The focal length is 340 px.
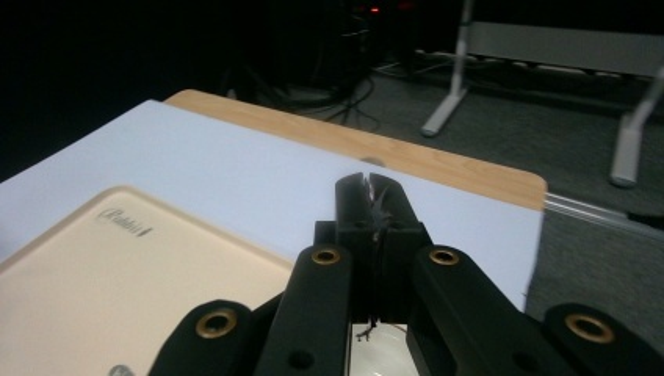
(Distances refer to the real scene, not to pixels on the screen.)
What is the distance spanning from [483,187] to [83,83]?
123.6 centimetres

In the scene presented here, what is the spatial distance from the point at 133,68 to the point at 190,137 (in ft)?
2.686

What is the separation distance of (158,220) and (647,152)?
1.763m

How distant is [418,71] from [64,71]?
5.729 feet

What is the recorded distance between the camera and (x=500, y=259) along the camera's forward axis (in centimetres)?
38.0

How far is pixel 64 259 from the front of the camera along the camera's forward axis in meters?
0.445

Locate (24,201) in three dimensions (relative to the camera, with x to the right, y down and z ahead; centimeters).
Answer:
(-49.5, 2.0, 54.5)

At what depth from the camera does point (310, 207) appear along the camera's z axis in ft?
1.542

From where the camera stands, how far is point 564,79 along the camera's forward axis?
5.991 ft

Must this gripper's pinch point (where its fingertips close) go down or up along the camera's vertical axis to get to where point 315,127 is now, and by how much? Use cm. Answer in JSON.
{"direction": "up", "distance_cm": 12.4}

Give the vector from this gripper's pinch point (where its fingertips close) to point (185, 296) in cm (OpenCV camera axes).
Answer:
(-17.4, 11.5, 27.3)

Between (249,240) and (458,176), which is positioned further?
(458,176)

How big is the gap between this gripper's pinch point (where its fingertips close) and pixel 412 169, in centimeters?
43.6

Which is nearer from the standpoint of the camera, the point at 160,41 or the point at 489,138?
the point at 160,41

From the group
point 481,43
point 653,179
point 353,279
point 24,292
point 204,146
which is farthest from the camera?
point 481,43

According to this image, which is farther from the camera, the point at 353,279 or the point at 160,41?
the point at 160,41

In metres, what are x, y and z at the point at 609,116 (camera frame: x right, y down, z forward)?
(1.286, -0.331, 1.551)

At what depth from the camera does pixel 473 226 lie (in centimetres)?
41.7

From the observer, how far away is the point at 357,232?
3.25 inches

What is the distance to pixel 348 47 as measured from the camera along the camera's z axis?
1.846 metres

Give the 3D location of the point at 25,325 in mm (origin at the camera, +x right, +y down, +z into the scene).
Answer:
(-343, 153, 380)

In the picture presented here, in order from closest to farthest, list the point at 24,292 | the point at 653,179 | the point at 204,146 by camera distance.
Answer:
the point at 24,292 < the point at 204,146 < the point at 653,179

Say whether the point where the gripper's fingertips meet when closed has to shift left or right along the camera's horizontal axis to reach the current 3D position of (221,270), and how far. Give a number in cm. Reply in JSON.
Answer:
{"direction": "left", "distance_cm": 14.0}

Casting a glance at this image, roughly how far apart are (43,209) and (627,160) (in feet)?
5.731

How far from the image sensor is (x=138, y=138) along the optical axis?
0.651 meters

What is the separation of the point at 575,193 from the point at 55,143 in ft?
5.857

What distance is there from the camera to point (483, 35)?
60.96 inches
